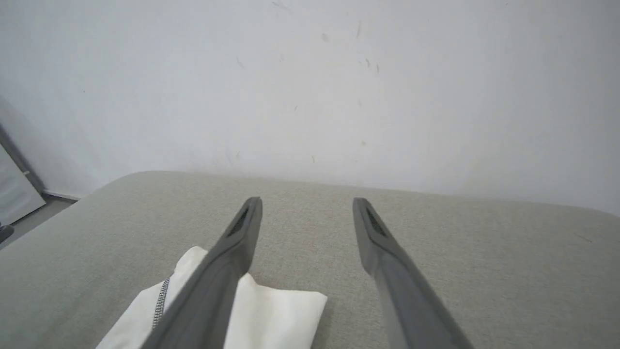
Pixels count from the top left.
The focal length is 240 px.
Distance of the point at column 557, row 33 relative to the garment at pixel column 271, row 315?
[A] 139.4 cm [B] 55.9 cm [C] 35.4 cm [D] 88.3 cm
[B] 55.9 cm
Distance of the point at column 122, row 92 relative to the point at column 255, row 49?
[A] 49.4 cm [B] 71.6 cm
[A] 49.4 cm
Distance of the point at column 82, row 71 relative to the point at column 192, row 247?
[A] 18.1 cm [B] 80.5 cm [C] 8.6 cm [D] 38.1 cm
[B] 80.5 cm
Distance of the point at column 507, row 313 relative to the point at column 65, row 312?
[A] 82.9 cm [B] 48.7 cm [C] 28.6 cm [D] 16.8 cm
[B] 48.7 cm
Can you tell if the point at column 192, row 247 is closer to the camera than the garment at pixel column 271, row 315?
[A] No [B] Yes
[A] No
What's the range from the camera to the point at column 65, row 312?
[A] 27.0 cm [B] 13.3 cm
[A] 27.0 cm
